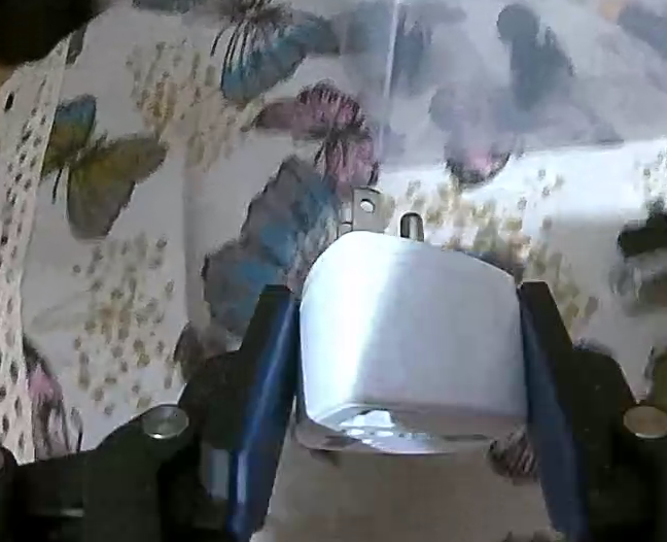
Query: I'd like to know the distance between the surface at (x=9, y=347) and the surface at (x=255, y=396). Roughly is fine. Tell me briefly.
Result: That's roughly 11 centimetres.
Query: I'd like to know the distance between the surface at (x=137, y=443) and the surface at (x=273, y=516). Roughly is fine. Tell me briefly.
Result: That's roughly 8 centimetres.
Query: I'd like to know the distance between the surface at (x=374, y=3) and the surface at (x=194, y=322). Roughly is fine. Tell me briefly.
Result: That's roughly 11 centimetres.
Query: Looking from the camera, how much further away is the surface at (x=273, y=516) than the surface at (x=609, y=503)? Roughly is fine. Tell me briefly.
Result: About 8 centimetres further away.
Query: Which one's nearer, the surface at (x=255, y=396) or the surface at (x=9, y=347)? Tell me briefly.
Result: Going with the surface at (x=255, y=396).
Query: Does the surface at (x=137, y=443) or the surface at (x=194, y=322) sit farther from the camera? Tell me briefly.
Result: Farther: the surface at (x=194, y=322)
Query: What is the distance between the camera and the surface at (x=374, y=3)? Roughly is fine. Tell me briefly.
Result: Close to 18 centimetres.
